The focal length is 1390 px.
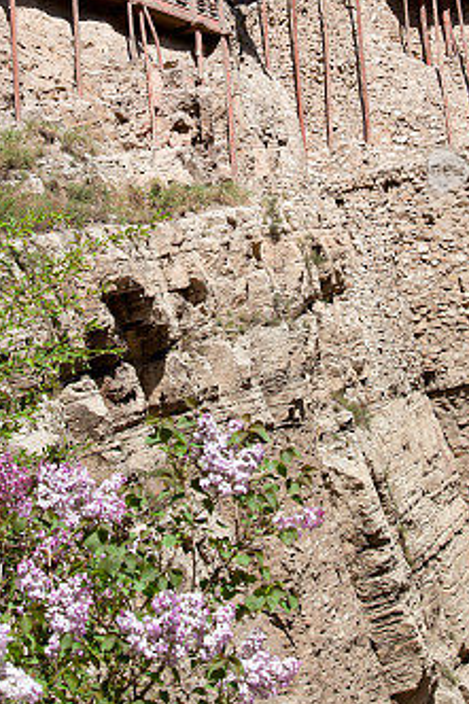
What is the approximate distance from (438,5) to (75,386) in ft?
88.2

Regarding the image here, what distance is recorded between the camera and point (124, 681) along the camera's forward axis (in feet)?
26.3

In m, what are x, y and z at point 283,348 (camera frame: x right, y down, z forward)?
(0.58, -0.05, 16.85)

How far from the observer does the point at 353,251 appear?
891 inches

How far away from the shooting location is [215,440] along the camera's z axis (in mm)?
8428

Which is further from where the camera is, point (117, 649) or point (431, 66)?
point (431, 66)

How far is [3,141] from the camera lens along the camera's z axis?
2018cm

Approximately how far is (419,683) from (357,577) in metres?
1.34

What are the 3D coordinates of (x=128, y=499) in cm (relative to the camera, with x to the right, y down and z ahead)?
(-63, 86, 842)

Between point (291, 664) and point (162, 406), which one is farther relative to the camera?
point (162, 406)

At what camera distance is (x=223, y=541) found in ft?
27.4

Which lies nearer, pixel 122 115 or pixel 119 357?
pixel 119 357

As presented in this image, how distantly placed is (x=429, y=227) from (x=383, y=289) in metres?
1.54

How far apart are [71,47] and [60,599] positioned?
22230mm

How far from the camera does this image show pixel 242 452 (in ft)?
27.6

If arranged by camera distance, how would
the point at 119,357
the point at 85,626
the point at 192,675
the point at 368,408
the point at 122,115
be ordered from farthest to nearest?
the point at 122,115, the point at 368,408, the point at 119,357, the point at 192,675, the point at 85,626

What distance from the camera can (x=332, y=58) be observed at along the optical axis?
3571cm

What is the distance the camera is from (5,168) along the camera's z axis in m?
18.6

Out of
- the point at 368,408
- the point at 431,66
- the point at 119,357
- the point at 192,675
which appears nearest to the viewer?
the point at 192,675

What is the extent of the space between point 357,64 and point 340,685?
2283cm

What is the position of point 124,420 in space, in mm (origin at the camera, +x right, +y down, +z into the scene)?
(-1148, 704, 14660)

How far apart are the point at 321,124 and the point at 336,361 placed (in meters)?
16.9

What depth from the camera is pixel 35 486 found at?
27.8ft
